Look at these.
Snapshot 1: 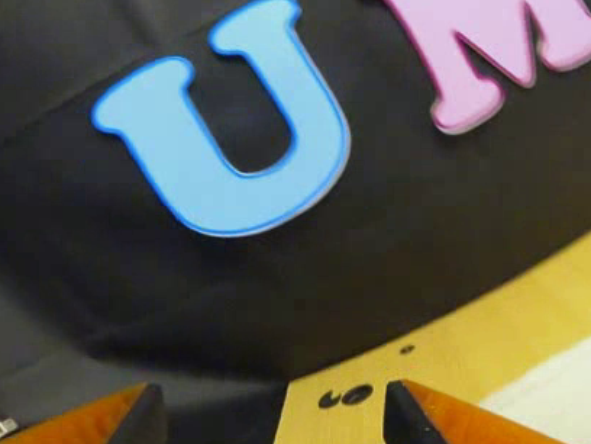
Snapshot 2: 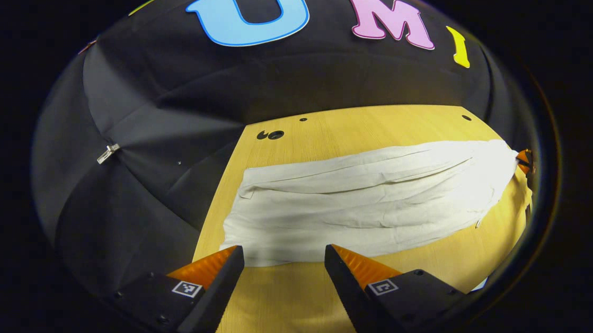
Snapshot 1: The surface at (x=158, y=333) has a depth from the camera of seventy-four centimetres.
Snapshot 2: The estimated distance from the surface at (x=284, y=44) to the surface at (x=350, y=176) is forty-four centimetres.
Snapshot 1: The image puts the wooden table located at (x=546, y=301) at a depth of sixty-seven centimetres.
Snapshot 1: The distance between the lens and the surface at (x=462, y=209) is sixty-eight centimetres.
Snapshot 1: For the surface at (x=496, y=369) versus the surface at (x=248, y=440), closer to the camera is the surface at (x=496, y=369).
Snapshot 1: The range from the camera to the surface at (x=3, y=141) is sixty-two centimetres.
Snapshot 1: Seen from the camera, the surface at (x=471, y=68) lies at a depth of sixty-one centimetres.
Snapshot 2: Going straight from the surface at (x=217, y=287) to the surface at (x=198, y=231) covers seventy centimetres.
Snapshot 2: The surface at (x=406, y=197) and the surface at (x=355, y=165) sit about fourteen centimetres from each other.
